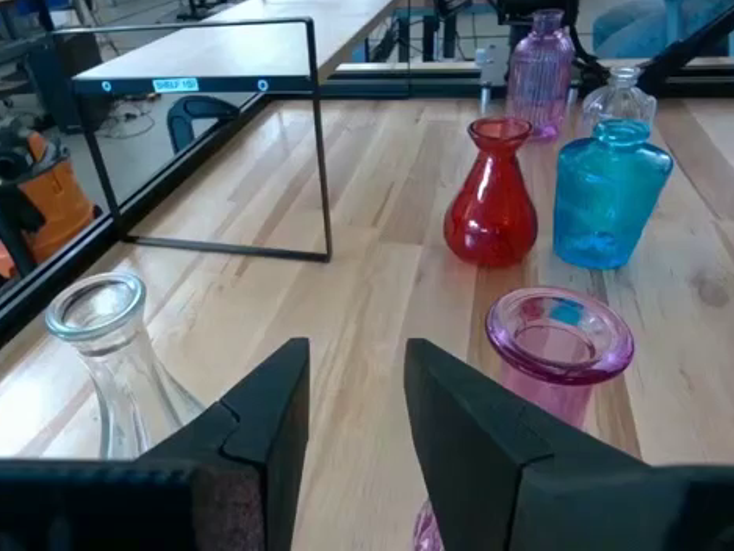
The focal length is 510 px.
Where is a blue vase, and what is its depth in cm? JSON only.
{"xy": [615, 168], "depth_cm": 33.1}
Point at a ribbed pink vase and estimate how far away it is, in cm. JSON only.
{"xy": [545, 50], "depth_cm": 52.0}
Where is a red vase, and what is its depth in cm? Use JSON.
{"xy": [490, 223], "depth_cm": 36.5}
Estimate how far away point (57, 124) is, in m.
3.50
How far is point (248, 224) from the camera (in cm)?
47.5
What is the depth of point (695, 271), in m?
0.36
